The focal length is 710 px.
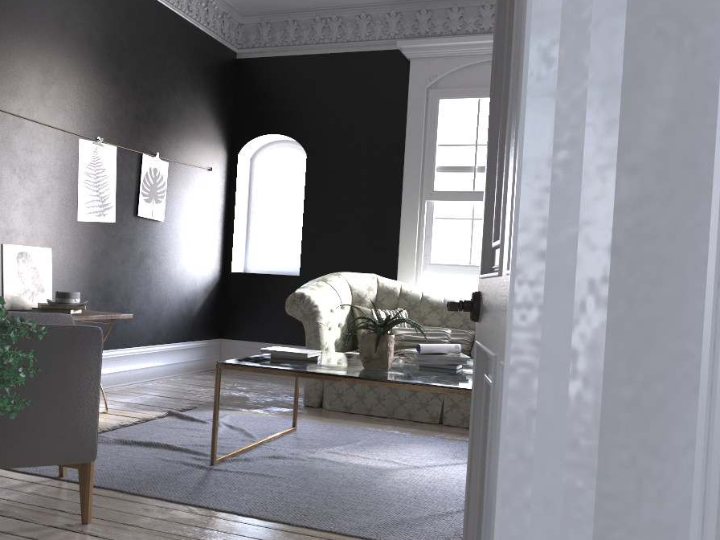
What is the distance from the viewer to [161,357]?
6.87 metres

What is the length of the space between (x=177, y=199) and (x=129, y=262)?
0.96m

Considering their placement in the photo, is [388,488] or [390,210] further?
[390,210]

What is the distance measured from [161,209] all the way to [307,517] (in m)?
4.39

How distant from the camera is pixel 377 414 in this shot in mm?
5556

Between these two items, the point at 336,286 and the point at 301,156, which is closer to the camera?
the point at 336,286

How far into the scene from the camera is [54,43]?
5411mm

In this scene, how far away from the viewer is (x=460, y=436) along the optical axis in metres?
4.99

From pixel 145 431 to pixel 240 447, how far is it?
2.34 feet

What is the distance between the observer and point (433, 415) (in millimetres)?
5406

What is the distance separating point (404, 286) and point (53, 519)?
425 centimetres

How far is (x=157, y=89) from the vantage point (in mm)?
6650

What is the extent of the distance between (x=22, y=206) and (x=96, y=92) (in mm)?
1253

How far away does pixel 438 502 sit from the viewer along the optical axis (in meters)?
3.39

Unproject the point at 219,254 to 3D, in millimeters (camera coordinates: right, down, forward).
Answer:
(-1549, -172, 7855)

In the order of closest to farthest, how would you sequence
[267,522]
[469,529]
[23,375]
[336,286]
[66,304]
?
[469,529] → [23,375] → [267,522] → [66,304] → [336,286]

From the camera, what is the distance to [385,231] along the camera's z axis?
24.2ft

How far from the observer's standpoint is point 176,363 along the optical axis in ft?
23.3

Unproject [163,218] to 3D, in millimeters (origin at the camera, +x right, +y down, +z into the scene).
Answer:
(-1879, -495, 6802)

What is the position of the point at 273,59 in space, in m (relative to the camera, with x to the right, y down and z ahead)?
(-0.95, -2.31, 7.86)

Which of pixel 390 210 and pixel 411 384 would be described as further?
pixel 390 210

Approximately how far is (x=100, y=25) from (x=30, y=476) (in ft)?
12.9

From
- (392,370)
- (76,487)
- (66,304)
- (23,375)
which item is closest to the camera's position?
(23,375)
